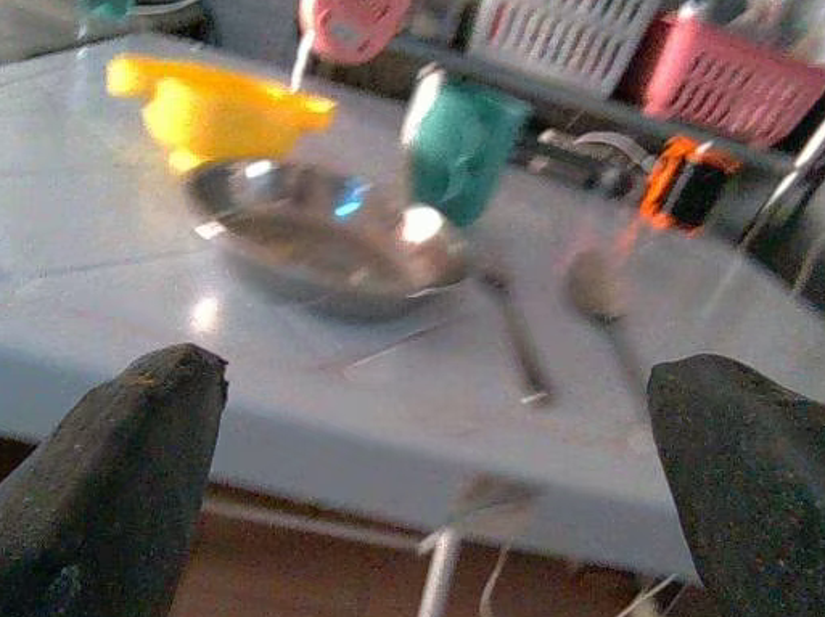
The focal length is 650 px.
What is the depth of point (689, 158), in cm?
73.9
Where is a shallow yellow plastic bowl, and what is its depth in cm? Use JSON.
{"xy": [206, 113], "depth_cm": 40.0}
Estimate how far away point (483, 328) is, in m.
0.35
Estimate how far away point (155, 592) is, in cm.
7.5
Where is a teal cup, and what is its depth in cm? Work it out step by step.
Location: (460, 129)
Opposite edges: (404, 124), (504, 169)
Apparent span = √((504 - 404)² + (169 - 124)²) = 110 px
True span ≈ 8.1 cm
Distance = focal length × true span / apparent span = 650 × 8.1 / 110 = 47.9 cm
